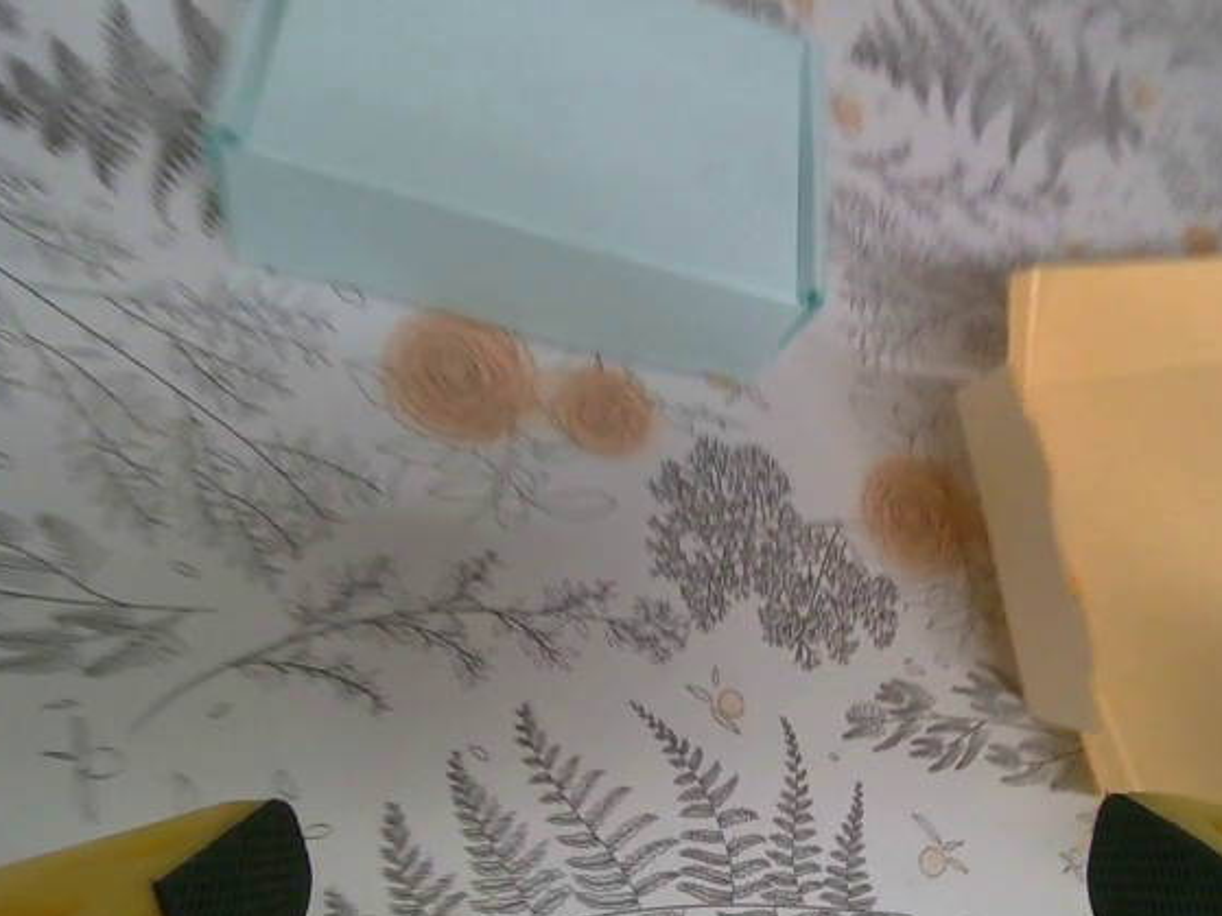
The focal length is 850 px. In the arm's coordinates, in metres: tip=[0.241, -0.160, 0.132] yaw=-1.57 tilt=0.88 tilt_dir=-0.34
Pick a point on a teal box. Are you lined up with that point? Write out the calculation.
Teal box: pixel (573, 173)
Going straight down, the gripper lands at: (498, 844)
Error right in the picture: about 0.000 m
Error up in the picture: about 0.160 m
Picture right, in the arm's axes = (cos(yaw), sin(yaw)) = (cos(-1.57), sin(-1.57)) = (0.001, -1.000)
Picture up, in the arm's axes = (-sin(yaw), cos(yaw)) = (1.000, 0.001)
Move = error right * picture right + error up * picture up = 0.000 * (0.001, -1.000) + 0.160 * (1.000, 0.001) = (0.160, 0.000) m
Target = tip + move = (0.241, -0.160) + (0.160, 0.000) = (0.401, -0.160) m
Length of the move = sqrt(0.160^2 + 0.000^2) = 0.160 m
Lined up (within 0.02 m)? 0.160 >= 0.02, so no
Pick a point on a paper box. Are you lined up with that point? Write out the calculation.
Paper box: pixel (1170, 436)
Going straight down, the gripper lands at: (498, 844)
Error right in the picture: about 0.234 m
Error up in the picture: about 0.140 m
Picture right, in the arm's axes = (cos(yaw), sin(yaw)) = (cos(-1.57), sin(-1.57)) = (0.001, -1.000)
Picture up, in the arm's axes = (-sin(yaw), cos(yaw)) = (1.000, 0.001)
Move = error right * picture right + error up * picture up = 0.234 * (0.001, -1.000) + 0.140 * (1.000, 0.001) = (0.140, -0.234) m
Target = tip + move = (0.241, -0.160) + (0.140, -0.234) = (0.381, -0.394) m
Length of the move = sqrt(0.140^2 + (-0.234)^2) = 0.273 m
Lined up (within 0.02 m)? 0.273 >= 0.02, so no
